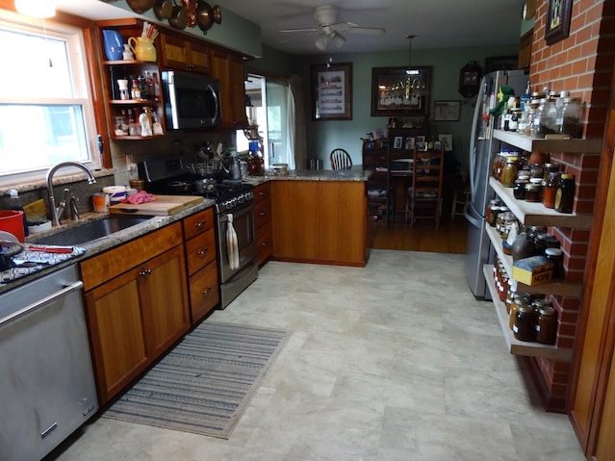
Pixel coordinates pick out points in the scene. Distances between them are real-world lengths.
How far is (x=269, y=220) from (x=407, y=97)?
11.6 feet

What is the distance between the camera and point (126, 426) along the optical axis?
2.03 metres

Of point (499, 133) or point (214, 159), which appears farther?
point (214, 159)

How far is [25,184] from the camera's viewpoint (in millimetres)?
2292

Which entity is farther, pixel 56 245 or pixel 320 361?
pixel 320 361

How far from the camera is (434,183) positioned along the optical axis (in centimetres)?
557

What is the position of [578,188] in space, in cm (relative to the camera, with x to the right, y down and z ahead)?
(114, -18, 180)

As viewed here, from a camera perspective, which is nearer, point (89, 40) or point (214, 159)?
point (89, 40)

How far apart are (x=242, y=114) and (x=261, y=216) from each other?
3.39ft

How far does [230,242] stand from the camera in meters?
3.23

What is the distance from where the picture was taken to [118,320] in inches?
83.9

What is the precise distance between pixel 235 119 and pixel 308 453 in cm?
305

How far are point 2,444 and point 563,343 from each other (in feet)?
7.68

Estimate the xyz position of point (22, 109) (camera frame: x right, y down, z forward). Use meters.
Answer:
(-1.60, -0.68, 2.40)

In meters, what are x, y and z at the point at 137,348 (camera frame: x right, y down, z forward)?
(-0.91, 0.63, 2.29)

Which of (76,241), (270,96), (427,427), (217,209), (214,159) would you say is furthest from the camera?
(270,96)

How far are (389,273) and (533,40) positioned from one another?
7.02 feet

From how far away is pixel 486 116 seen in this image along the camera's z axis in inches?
125

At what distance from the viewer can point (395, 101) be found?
21.5 feet

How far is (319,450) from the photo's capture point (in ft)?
6.10

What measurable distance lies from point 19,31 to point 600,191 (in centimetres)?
297

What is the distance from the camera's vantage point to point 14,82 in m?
2.35

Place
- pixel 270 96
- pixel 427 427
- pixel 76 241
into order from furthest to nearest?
pixel 270 96 > pixel 76 241 > pixel 427 427
